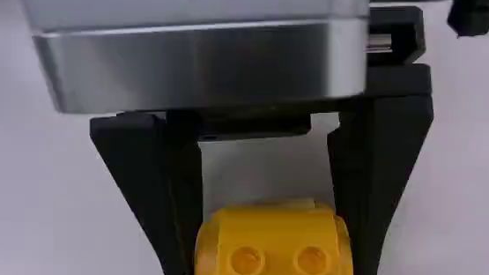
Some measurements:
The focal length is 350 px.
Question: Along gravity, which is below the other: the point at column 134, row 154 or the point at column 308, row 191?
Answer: point at column 308, row 191

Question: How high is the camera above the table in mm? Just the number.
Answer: 143

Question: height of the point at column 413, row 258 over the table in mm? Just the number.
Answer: 0

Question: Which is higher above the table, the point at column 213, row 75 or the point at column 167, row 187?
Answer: point at column 213, row 75

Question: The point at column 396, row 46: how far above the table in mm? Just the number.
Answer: 73

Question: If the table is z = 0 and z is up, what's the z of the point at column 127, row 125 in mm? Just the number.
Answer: 73

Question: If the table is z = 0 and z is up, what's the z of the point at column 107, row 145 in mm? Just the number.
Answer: 69

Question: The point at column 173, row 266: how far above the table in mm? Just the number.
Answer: 37

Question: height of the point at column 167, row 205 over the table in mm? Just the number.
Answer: 54

